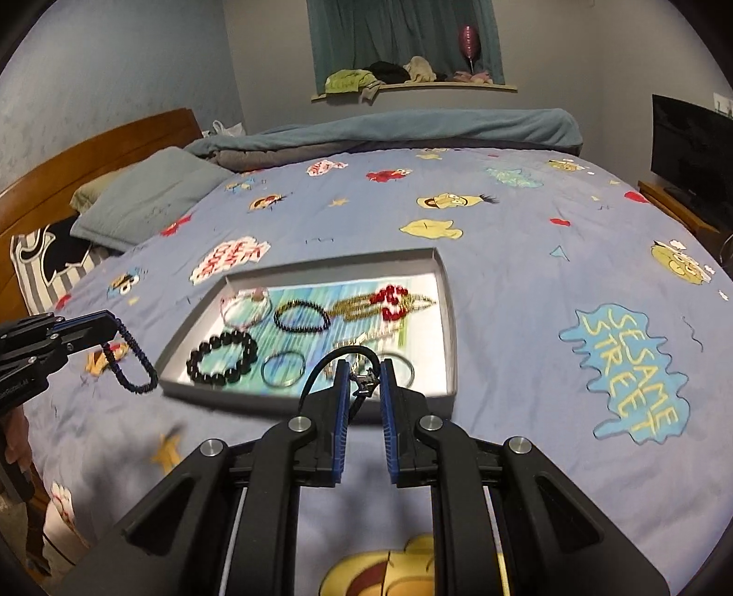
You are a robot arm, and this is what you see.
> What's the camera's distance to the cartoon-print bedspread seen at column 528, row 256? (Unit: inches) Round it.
around 13 inches
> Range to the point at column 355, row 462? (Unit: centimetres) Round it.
around 17 centimetres
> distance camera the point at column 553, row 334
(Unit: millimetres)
around 225 millimetres
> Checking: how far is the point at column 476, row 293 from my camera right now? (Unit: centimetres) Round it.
around 29 centimetres
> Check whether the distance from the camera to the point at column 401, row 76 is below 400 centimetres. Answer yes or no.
yes
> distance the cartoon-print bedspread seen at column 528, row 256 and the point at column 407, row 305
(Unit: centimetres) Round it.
around 19 centimetres
